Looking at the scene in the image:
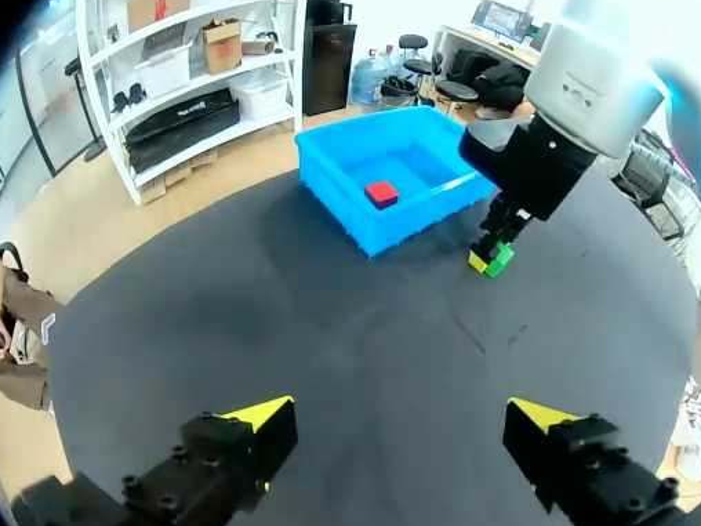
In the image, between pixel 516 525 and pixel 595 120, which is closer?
pixel 595 120

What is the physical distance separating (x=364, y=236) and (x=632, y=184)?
1.719 m

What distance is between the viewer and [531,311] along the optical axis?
282mm

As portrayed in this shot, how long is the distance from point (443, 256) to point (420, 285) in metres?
0.052

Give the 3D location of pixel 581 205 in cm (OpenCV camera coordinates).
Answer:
(43.1, -12.8, 41.9)

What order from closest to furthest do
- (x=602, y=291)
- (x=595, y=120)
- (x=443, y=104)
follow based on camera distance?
(x=595, y=120)
(x=602, y=291)
(x=443, y=104)

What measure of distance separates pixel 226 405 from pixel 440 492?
0.647 ft

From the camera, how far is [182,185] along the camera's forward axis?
1.465 metres

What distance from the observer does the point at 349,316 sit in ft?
0.892

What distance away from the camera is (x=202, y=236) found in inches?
12.81

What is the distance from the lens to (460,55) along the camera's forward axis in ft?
6.992

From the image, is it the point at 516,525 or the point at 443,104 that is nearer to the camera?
the point at 516,525

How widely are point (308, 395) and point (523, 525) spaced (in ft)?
0.788

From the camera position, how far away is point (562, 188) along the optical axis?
0.573 feet

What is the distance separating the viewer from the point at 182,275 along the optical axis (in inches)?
11.54

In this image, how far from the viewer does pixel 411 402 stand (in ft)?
0.738

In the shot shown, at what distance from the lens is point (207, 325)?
0.261 metres

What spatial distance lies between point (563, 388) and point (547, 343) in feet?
0.186

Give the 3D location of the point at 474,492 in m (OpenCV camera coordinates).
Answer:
(0.098, 0.195, 0.174)

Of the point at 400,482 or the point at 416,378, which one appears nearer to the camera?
the point at 400,482

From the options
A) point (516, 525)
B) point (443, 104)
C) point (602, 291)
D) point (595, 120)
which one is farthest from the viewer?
point (443, 104)

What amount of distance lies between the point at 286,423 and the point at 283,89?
184.5 cm

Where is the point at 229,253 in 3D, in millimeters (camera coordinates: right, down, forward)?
(-138, -14, 311)
